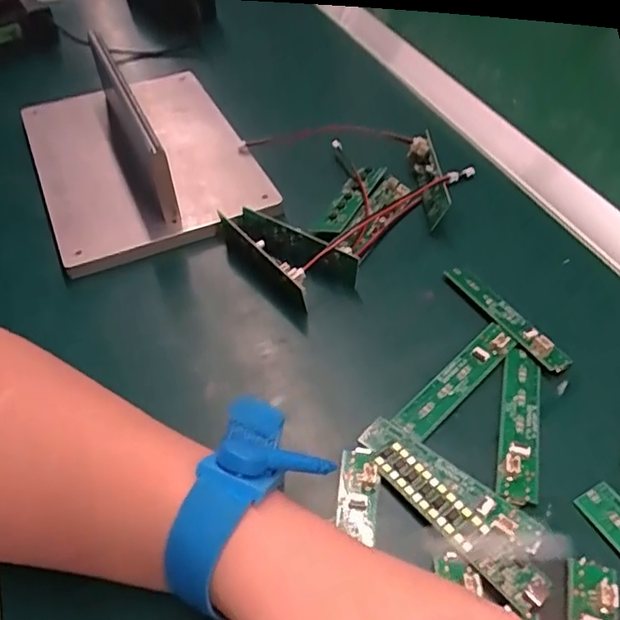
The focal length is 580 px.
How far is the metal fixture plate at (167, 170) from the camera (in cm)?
42.4
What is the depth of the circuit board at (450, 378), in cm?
28.9
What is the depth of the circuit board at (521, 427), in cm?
27.1
